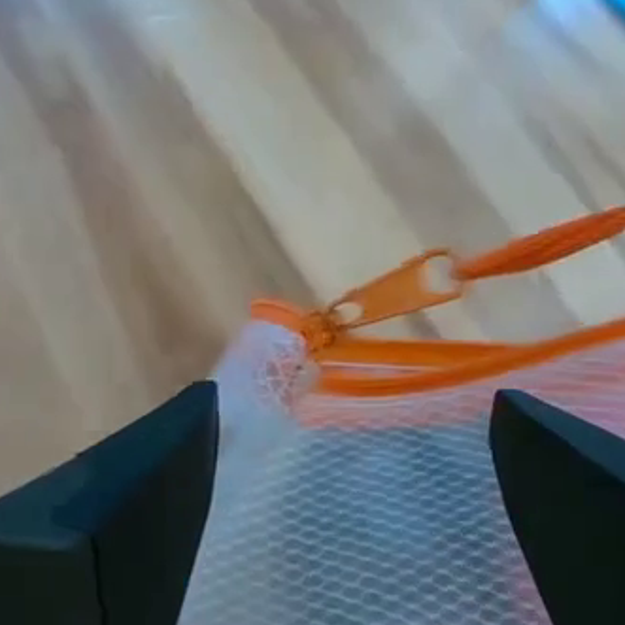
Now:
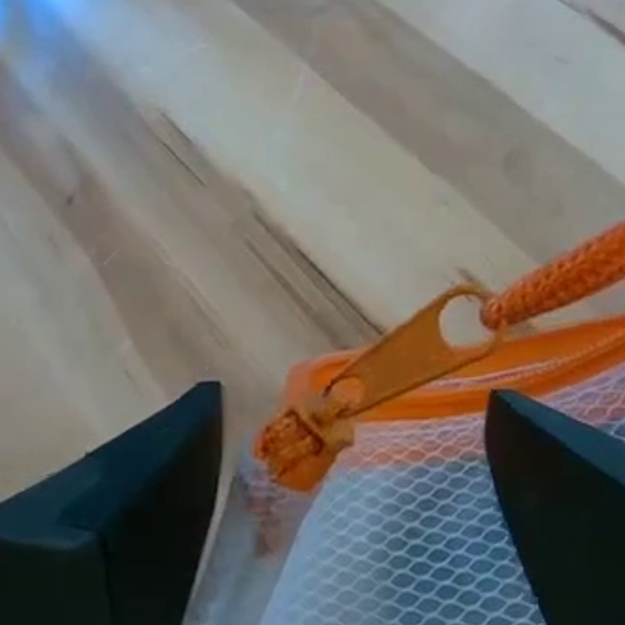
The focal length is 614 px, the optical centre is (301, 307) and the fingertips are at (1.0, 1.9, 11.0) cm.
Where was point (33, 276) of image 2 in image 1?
[2, 164]
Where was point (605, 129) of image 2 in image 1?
[508, 191]
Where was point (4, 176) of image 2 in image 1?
out of view
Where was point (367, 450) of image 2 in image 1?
[300, 411]
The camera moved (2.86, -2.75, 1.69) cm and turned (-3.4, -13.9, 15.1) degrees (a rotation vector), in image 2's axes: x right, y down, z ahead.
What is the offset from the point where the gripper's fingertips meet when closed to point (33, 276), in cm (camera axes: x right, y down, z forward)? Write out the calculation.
Match in image 1: (2, 164)
Lens distortion: small
With the camera's turn undone = (2, 164) rotated by (3.4, 13.9, -15.1) degrees = (138, 198)
Disparity in x = 138 - 33 = 105 px
Pixels from centre = 138 - 301 = -163 px
Depth = (focal length * move right - pixels from centre * move ahead) / disparity = (614 * 2.86 - (-163) * 1.69) / 105 = (1756.04 - (-275.47)) / 105 = 2031.51 / 105 = 19.3 cm
Right of the camera = (x - centre x) * depth / focal length = (33 - 301) * 19.3 / 614 = -8.4 cm
Down from the camera = (y - centre y) * depth / focal length = (276 - 307) * 19.3 / 614 = -1.0 cm
Offset = (right, down, depth) - fingertips = (-8.4, -1.0, 19.3) - (1.0, 1.9, 11.0) = (-9.4, -2.9, 8.3) cm
Between the fingers? no
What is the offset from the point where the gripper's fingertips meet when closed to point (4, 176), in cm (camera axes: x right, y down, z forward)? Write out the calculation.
Match in image 1: out of view, so can't triangulate
Estimated depth ~ 21.0 cm
Right of the camera = (x - centre x) * depth / focal length = (4 - 301) * 21.0 / 614 = -10.2 cm
Down from the camera = (y - centre y) * depth / focal length = (176 - 307) * 21.0 / 614 = -4.5 cm
Offset = (right, down, depth) - fingertips = (-10.2, -4.5, 21.0) - (1.0, 1.9, 11.0) = (-11.2, -6.4, 10.0) cm
Between the fingers? no
